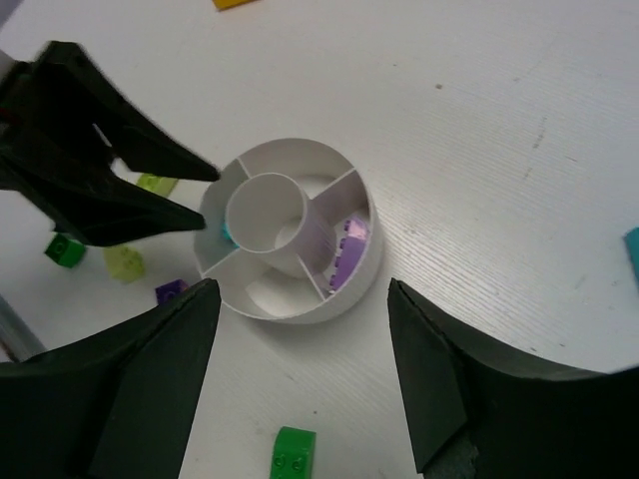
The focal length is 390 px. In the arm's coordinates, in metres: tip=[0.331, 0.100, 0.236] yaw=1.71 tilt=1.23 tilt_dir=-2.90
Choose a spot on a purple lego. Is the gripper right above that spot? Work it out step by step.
Purple lego: pixel (353, 243)
Going straight down, the gripper lands at: (377, 339)
Gap right in the picture ≈ -0.008 m
Gap up in the picture ≈ 0.071 m
Picture right, in the arm's axes = (cos(yaw), sin(yaw)) = (cos(1.71), sin(1.71)) = (-0.139, 0.990)
Picture up, in the arm's axes = (-sin(yaw), cos(yaw)) = (-0.990, -0.139)
Move = gap right × picture right + gap up × picture up = -0.008 × (-0.139, 0.990) + 0.071 × (-0.990, -0.139) = (-0.069, -0.018) m
Goal = tip + move = (0.331, 0.100) + (-0.069, -0.018) = (0.262, 0.082) m
Length of the move = √((-0.069)² + (-0.018)²) = 0.071 m
Lined up (within 0.02 m)? 0.071 ≥ 0.02, so no
